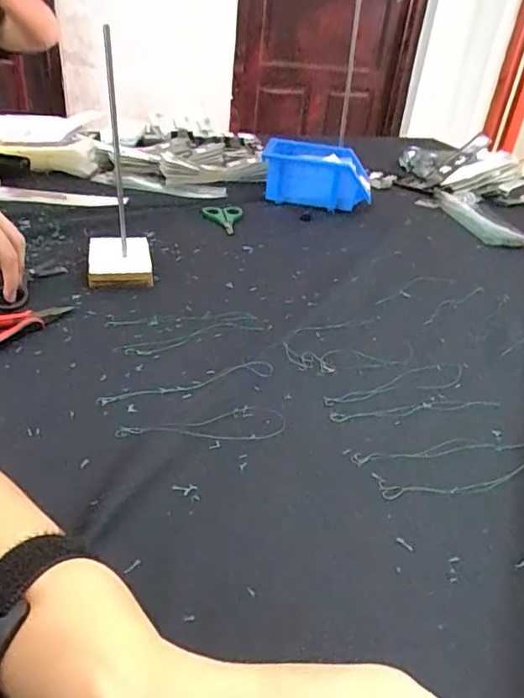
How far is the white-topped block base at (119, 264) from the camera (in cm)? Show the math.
Endpoints: (87, 262), (152, 262)
Real span ≈ 7.6 cm
Span in pixels = 152 - 87 = 65 px
Focal length ≈ 530 px
Distance from the camera = focal length × real span / span in pixels = 530 × 7.6 / 65 = 62.0 cm
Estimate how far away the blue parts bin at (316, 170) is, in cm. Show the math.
Endpoints: (266, 168), (369, 183)
Real span ≈ 17.8 cm
Span in pixels = √((369 - 266)² + (183 - 168)²) = 104 px
Distance from the camera = focal length × real span / span in pixels = 530 × 17.8 / 104 = 90.7 cm
